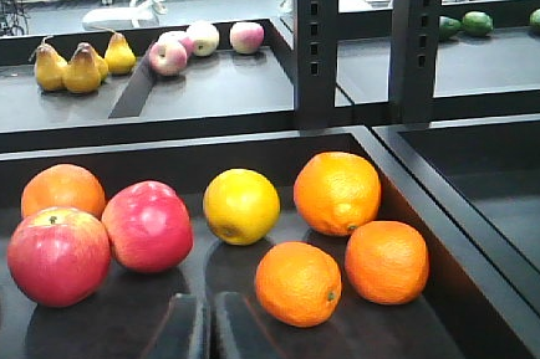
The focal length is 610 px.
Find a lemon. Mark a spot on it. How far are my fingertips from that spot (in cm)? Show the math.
Where the fingertips would meet: at (207, 343), depth ≈ 12.0 cm
Lemon: at (240, 199), depth ≈ 65.5 cm
Ahead = object depth − fingertip depth = 65.5 − 12.0 = 53.5 cm
Right of the fingertips ≈ 3.6 cm
Down from the fingertips ≈ -2.1 cm
Straight-line distance = √(ahead² + right² + down²) = √(53.5² + 3.6² + (-2.1)²) = 53.7 cm
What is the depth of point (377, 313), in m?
0.566
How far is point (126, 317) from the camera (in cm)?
58.5
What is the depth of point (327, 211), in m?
0.658
